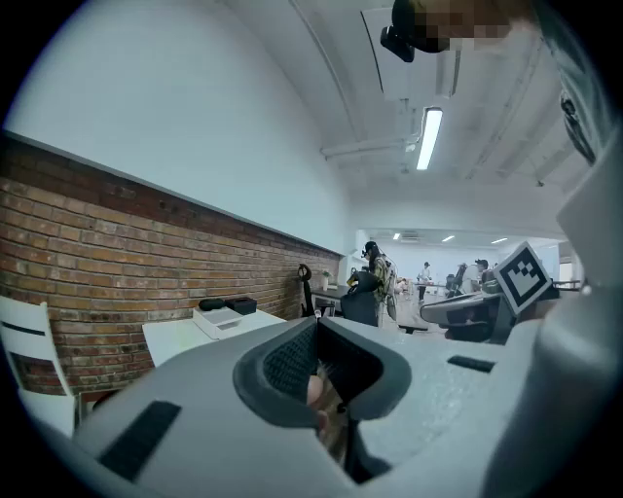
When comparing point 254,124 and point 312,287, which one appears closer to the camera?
point 254,124

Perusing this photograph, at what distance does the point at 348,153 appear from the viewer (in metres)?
1.86

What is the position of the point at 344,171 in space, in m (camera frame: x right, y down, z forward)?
(0.612, -1.525, 2.778)

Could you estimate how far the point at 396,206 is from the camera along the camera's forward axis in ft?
9.46

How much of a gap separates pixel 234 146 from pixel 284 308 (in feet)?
5.07

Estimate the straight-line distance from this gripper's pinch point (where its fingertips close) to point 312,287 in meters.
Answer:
2.12

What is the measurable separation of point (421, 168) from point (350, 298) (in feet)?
7.86

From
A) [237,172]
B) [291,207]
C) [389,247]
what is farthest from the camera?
[389,247]

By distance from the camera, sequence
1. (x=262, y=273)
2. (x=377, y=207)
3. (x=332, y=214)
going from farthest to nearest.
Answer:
(x=377, y=207) → (x=332, y=214) → (x=262, y=273)

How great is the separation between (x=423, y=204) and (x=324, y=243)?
2.38 m

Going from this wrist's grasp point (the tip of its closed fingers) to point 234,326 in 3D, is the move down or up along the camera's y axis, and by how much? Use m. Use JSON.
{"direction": "down", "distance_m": 0.373}

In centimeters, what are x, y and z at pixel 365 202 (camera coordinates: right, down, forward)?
(119.3, -100.6, 322.7)

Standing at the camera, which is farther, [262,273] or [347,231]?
[347,231]

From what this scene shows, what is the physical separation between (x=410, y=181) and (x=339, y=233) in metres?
2.07

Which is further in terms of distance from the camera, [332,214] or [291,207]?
[332,214]

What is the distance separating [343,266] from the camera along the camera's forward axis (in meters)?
3.31

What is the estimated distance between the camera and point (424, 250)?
184.48 inches

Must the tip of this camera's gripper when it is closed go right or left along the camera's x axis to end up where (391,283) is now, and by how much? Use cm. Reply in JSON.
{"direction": "right", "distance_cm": 111.0}

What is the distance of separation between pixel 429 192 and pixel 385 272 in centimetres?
222.7

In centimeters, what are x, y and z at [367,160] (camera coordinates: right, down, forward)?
(97.2, -157.3, 236.3)

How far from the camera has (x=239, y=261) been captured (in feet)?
3.35

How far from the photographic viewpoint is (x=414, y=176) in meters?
2.59

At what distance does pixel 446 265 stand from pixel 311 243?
5.47 m

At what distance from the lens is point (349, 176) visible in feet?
9.54

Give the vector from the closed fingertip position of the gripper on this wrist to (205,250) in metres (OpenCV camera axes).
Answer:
(-0.675, -0.025, 0.672)

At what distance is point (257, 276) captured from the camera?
3.879 ft

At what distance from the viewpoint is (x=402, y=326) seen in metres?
1.07
